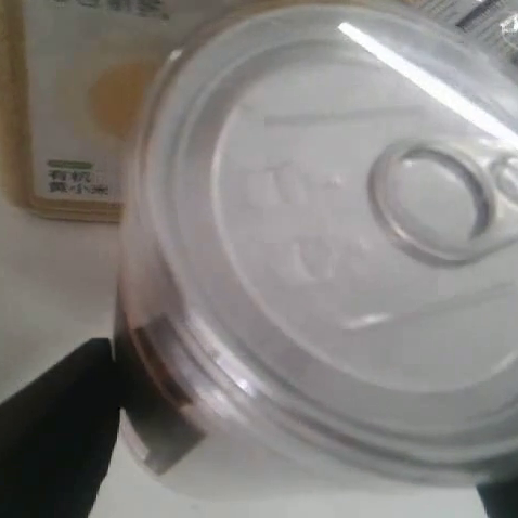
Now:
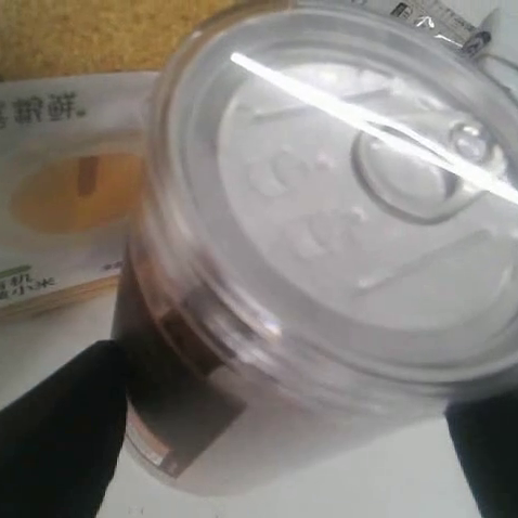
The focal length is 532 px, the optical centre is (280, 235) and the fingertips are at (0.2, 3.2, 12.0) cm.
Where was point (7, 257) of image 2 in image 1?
[73, 147]
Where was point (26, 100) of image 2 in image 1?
out of view
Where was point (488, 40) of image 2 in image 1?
out of view
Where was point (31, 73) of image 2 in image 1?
out of view
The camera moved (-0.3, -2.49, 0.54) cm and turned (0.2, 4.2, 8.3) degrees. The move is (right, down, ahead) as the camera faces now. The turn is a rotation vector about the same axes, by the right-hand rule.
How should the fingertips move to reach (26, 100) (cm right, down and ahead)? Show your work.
In image 1: out of view, so can't triangulate
Estimated depth ~ 10.4 cm
Right of the camera = (x - centre x) * depth / focal length = (26 - 280) * 10.4 / 532 = -5.0 cm
Down from the camera = (y - centre y) * depth / focal length = (100 - 235) * 10.4 / 532 = -2.6 cm
Offset = (right, down, depth) - fingertips = (-5.0, -2.6, 10.4) - (0.2, 3.2, 12.0) = (-5.2, -5.8, -1.6) cm
Is that point where the fingertips would close? no
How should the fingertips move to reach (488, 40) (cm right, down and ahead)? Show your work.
In image 1: out of view, so can't triangulate
Estimated depth ~ 16.2 cm
Right of the camera = (x - centre x) * depth / focal length = (488 - 280) * 16.2 / 532 = 6.3 cm
Down from the camera = (y - centre y) * depth / focal length = (40 - 235) * 16.2 / 532 = -5.9 cm
Offset = (right, down, depth) - fingertips = (6.3, -5.9, 16.2) - (0.2, 3.2, 12.0) = (6.1, -9.1, 4.2) cm
Is that point where the fingertips would close? no
